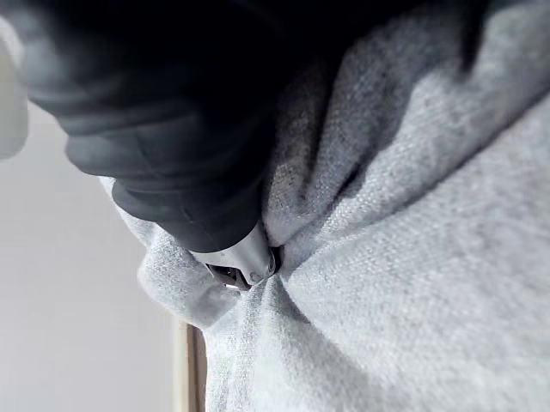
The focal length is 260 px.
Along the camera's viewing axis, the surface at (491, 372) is 5cm out.
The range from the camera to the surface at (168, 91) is 5cm.
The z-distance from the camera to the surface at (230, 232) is 7cm.
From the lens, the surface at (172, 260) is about 9cm away.
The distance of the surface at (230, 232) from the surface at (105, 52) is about 4cm.
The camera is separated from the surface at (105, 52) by 4cm.
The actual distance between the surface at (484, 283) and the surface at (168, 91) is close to 7cm.
